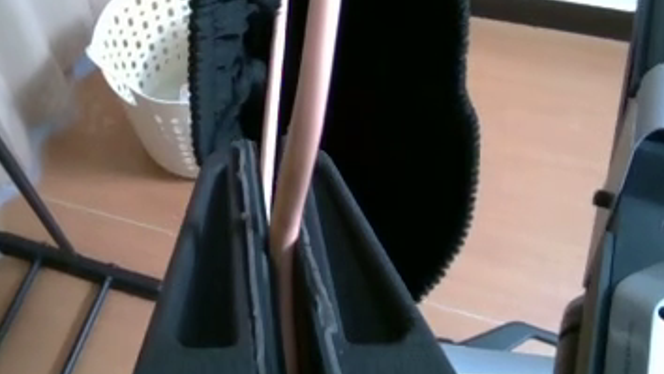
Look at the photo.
nearest pick (the surface at <550, 207>, the surface at <612, 66>): the surface at <550, 207>
depth to the surface at <19, 136>: 122 cm
measured distance the surface at <612, 66> to the surface at <514, 230>: 52 cm
the surface at <529, 61> or the surface at <122, 296> in front: the surface at <122, 296>
the surface at <514, 230> distance from lens: 129 cm
depth to the surface at <546, 17>: 155 cm
est. distance the surface at <550, 207> to the surface at <546, 17>: 50 cm
